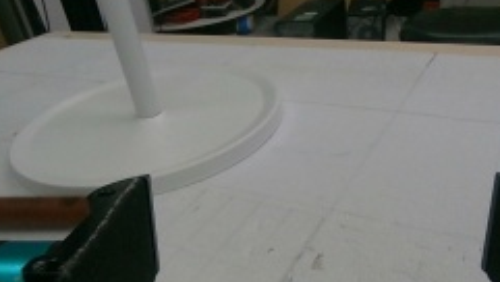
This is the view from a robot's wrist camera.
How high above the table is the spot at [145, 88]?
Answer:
roughly 3.4 cm
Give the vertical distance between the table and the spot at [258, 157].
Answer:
roughly 0.0 cm
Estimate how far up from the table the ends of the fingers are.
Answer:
roughly 8.2 cm
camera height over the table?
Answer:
roughly 15.1 cm
